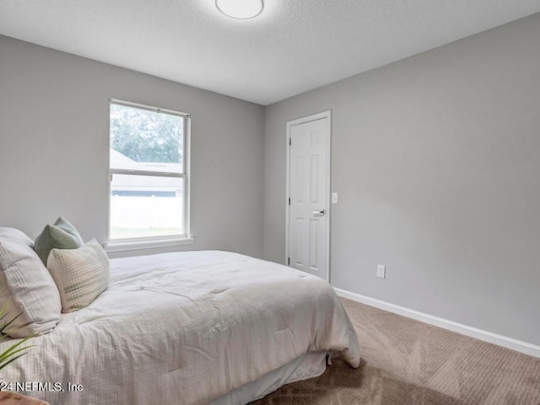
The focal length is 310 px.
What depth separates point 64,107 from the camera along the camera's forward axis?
9.76ft

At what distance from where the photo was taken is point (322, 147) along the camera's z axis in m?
3.69

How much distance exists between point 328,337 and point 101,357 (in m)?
1.23

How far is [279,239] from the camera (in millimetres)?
4287

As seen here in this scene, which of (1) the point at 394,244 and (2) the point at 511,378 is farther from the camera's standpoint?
(1) the point at 394,244

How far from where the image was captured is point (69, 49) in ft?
9.58

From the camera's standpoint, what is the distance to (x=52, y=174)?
9.59 ft

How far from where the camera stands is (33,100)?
283cm

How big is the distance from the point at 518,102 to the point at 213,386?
2772mm

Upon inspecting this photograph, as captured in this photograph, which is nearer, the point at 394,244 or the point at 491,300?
the point at 491,300

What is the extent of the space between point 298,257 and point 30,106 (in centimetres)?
318

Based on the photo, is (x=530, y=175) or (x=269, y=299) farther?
(x=530, y=175)

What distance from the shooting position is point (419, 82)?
2.83m

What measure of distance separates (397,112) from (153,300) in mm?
2716

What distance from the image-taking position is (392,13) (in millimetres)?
2222

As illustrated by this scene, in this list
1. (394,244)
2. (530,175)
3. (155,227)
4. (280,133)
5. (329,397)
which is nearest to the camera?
(329,397)

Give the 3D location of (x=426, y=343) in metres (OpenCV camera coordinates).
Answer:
(1.21, 1.09, 2.34)

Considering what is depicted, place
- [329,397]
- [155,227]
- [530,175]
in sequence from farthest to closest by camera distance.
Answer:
[155,227], [530,175], [329,397]

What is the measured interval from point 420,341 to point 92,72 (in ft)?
12.6

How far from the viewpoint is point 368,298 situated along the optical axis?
3.21 m

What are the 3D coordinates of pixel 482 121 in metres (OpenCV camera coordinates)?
(1.71, -0.65, 2.42)

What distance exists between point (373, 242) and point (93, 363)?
267 cm

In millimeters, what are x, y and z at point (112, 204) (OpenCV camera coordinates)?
(-1655, 25, 3308)
